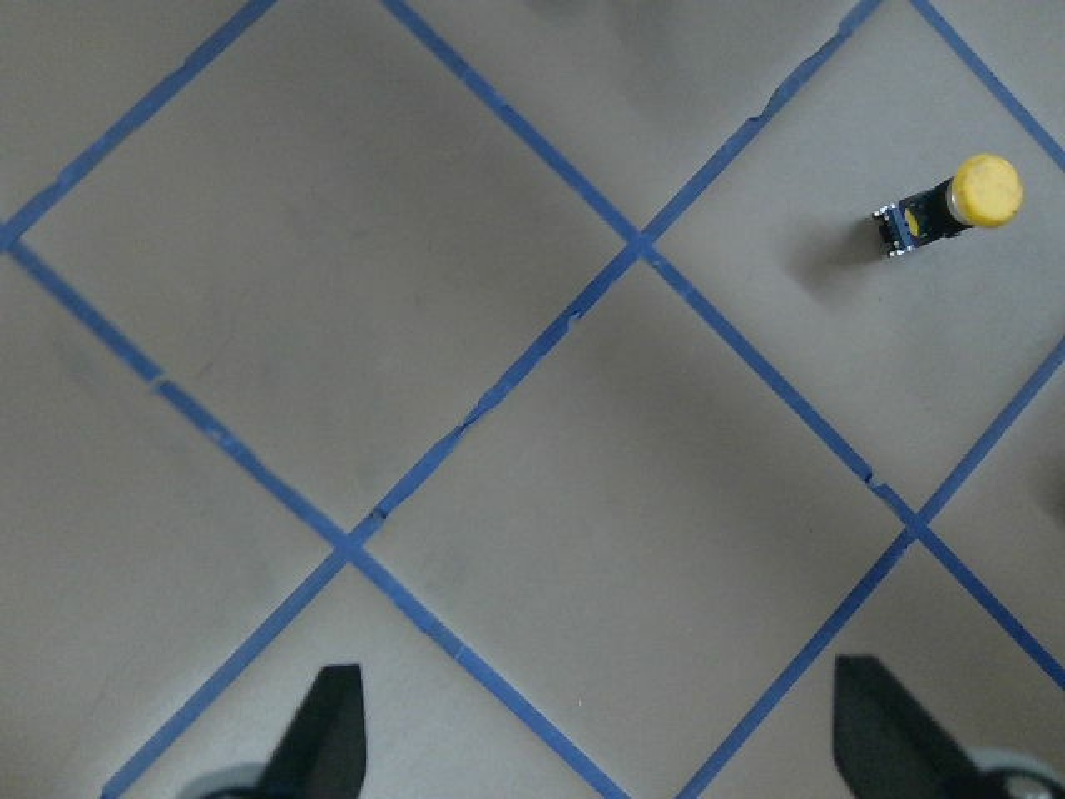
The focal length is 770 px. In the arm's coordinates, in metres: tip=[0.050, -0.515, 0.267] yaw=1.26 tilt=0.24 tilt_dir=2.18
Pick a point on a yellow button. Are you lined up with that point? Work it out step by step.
Yellow button: at (989, 190)
Spot straight below the gripper: (488, 544)
Offset right in the picture: about 0.256 m
Offset up in the picture: about 0.181 m
Picture right, in the arm's axes = (cos(yaw), sin(yaw)) = (cos(1.26), sin(1.26)) = (0.306, 0.952)
Picture up, in the arm's axes = (-sin(yaw), cos(yaw)) = (-0.952, 0.306)
Move = offset right * picture right + offset up * picture up = 0.256 * (0.306, 0.952) + 0.181 * (-0.952, 0.306) = (-0.094, 0.299) m
Target = tip + move = (0.050, -0.515) + (-0.094, 0.299) = (-0.044, -0.216) m
Length of the move = sqrt((-0.094)^2 + 0.299^2) = 0.313 m
Lined up (within 0.02 m)? 0.313 >= 0.02, so no
